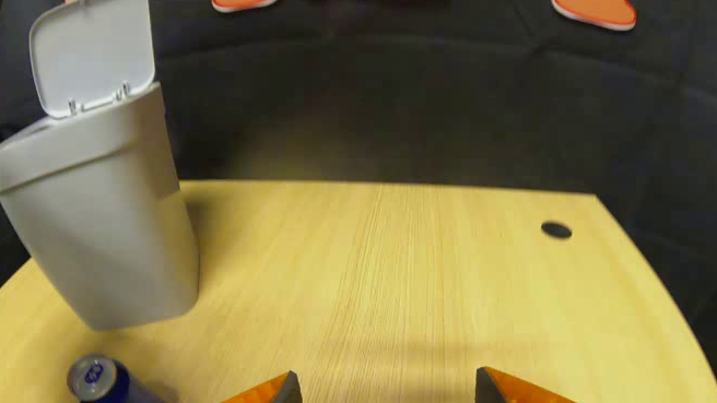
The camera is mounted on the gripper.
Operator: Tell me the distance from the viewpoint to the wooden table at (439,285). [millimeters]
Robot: 352 mm
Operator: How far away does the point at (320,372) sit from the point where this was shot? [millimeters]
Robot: 254 mm
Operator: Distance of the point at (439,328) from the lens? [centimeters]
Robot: 29.5 cm
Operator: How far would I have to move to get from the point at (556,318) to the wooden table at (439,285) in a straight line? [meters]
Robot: 0.133 m
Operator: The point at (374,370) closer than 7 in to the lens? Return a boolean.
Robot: false
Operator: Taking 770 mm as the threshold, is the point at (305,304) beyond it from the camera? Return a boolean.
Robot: false
